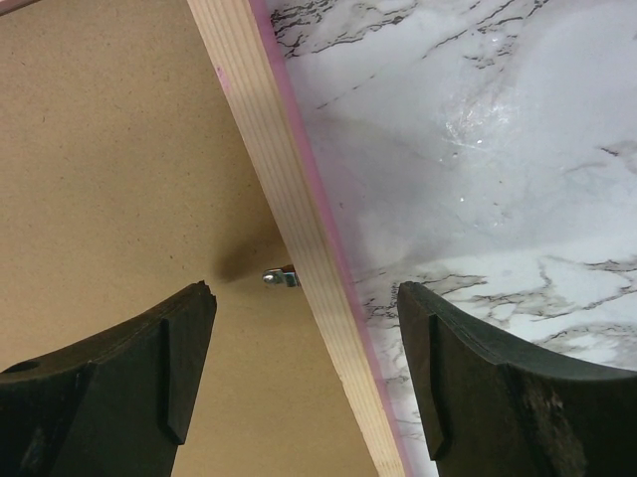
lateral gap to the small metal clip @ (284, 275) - Left: 1cm
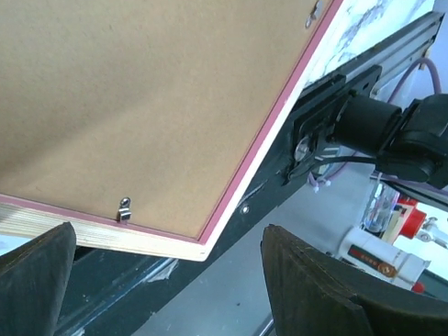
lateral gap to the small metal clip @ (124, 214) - Left: 3cm
